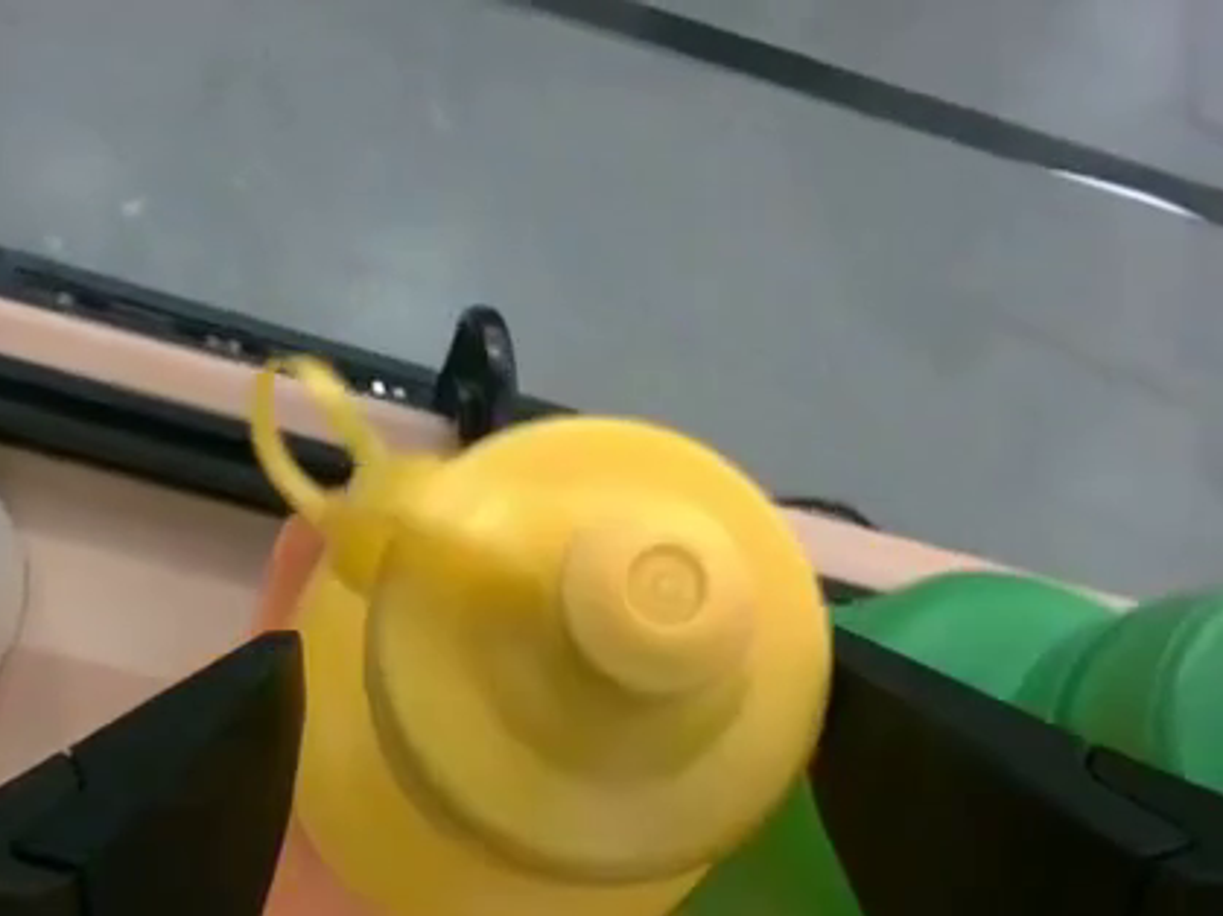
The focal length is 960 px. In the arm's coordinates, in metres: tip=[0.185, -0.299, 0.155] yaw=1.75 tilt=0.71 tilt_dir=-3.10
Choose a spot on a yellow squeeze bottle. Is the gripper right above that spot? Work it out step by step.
Yellow squeeze bottle: at (556, 687)
Going straight down, the gripper lands at: (573, 680)
Error right in the image ≈ -0.007 m
Error up in the image ≈ -0.005 m
Image right, in the arm's axes = (cos(yaw), sin(yaw)) = (cos(1.75), sin(1.75)) = (-0.178, 0.984)
Image up, in the arm's axes = (-sin(yaw), cos(yaw)) = (-0.984, -0.178)
Move = error right · image right + error up · image up = -0.007 · (-0.178, 0.984) + (-0.005) · (-0.984, -0.178) = (0.006, -0.006) m
New position = tip + move = (0.185, -0.299) + (0.006, -0.006) = (0.191, -0.305) m
Distance to move = √(0.006² + (-0.006)²) = 0.008 m
Lined up (within 0.02 m)? 0.008 < 0.02, so yes
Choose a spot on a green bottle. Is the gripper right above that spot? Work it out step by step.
Green bottle: at (1145, 701)
Going straight down, the gripper lands at: (573, 680)
Error right in the image ≈ 0.063 m
Error up in the image ≈ -0.002 m
Image right, in the arm's axes = (cos(yaw), sin(yaw)) = (cos(1.75), sin(1.75)) = (-0.178, 0.984)
Image up, in the arm's axes = (-sin(yaw), cos(yaw)) = (-0.984, -0.178)
Move = error right · image right + error up · image up = 0.063 · (-0.178, 0.984) + (-0.002) · (-0.984, -0.178) = (-0.009, 0.062) m
New position = tip + move = (0.185, -0.299) + (-0.009, 0.062) = (0.176, -0.237) m
Distance to move = √((-0.009)² + 0.062²) = 0.063 m
Lined up (within 0.02 m)? 0.063 ≥ 0.02, so no
